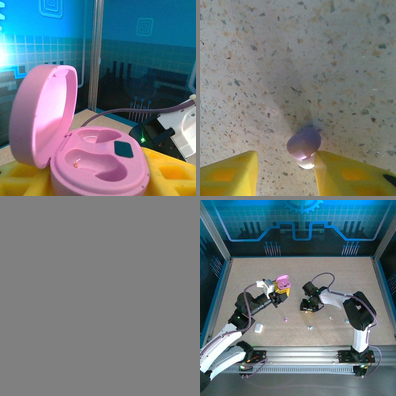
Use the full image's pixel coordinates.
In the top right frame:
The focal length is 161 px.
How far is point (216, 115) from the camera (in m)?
0.123
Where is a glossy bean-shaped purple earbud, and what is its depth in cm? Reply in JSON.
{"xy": [303, 142], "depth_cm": 9.1}
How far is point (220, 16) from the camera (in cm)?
9.1
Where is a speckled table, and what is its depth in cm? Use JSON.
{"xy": [275, 49], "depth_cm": 8.6}
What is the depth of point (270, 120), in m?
0.105
